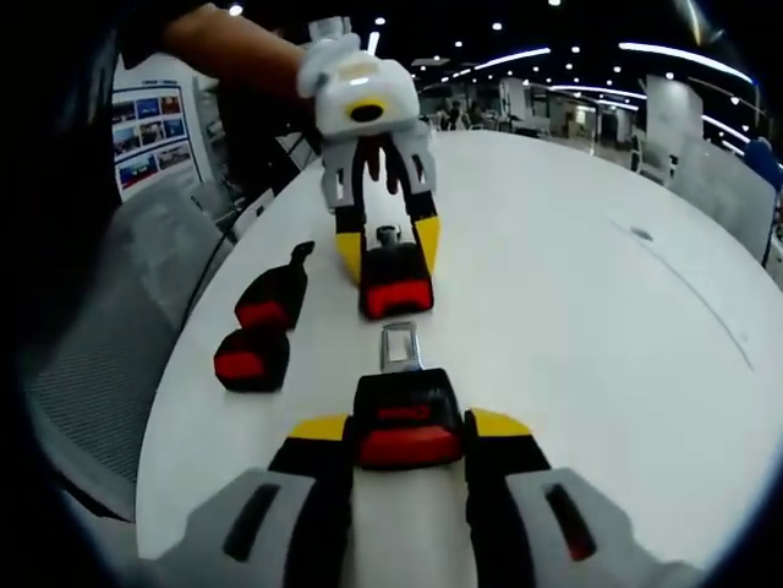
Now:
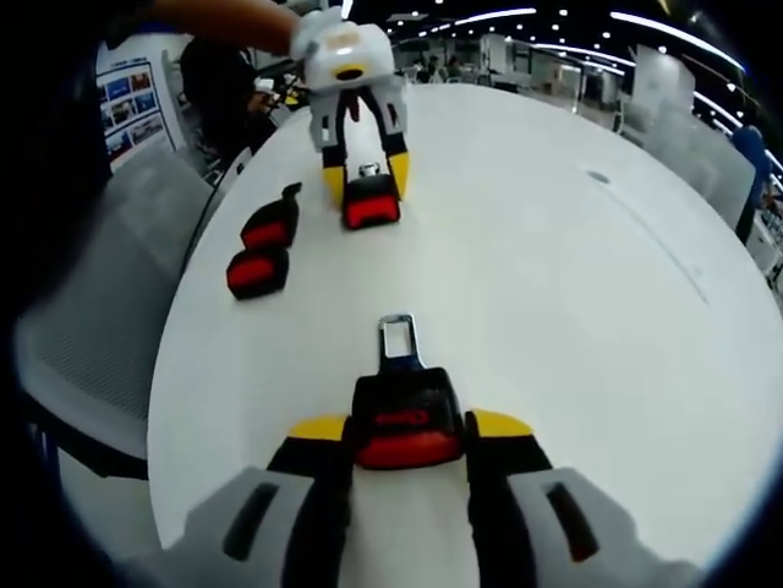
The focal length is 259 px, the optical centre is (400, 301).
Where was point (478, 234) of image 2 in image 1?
[524, 326]
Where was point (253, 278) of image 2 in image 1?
[243, 375]
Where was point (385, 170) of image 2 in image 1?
[411, 238]
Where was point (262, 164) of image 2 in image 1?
[277, 213]
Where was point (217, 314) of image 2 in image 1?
[207, 398]
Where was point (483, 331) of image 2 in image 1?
hidden
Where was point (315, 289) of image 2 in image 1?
[318, 395]
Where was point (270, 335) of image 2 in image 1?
[263, 444]
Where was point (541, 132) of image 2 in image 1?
[573, 182]
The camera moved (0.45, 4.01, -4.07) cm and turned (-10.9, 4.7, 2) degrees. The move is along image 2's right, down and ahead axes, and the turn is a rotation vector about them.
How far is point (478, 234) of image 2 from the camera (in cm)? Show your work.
Match in image 1: (524, 326)
Lens distortion: too large to triangulate
Depth ≈ 21.2 cm
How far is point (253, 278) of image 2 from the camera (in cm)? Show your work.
Match in image 1: (243, 375)
Lens distortion: too large to triangulate
Depth ≈ 17.5 cm
